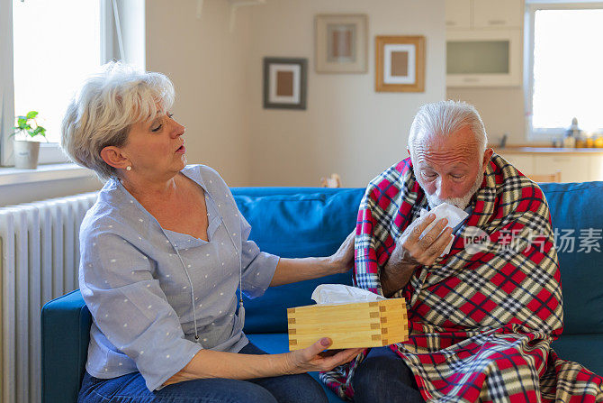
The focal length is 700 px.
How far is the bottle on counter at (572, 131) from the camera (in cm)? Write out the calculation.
Opposite edges: (574, 117), (574, 147)
Real size ≈ 28.9 cm
Apparent size = 147 - 117 = 30 px
Depth = focal length · real size / apparent size = 700 · 28.9 / 30 = 674.3 cm
